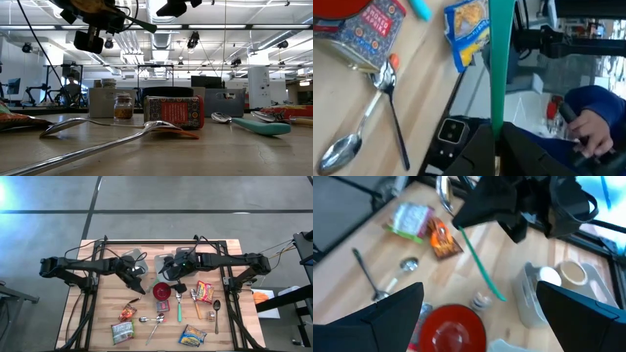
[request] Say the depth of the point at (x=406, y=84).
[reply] 36.5 centimeters.
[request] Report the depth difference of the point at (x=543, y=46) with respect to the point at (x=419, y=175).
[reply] 37.9 centimeters.
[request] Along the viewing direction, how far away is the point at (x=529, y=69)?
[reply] 197.9 centimeters.
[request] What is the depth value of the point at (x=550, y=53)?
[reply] 78.8 centimeters.
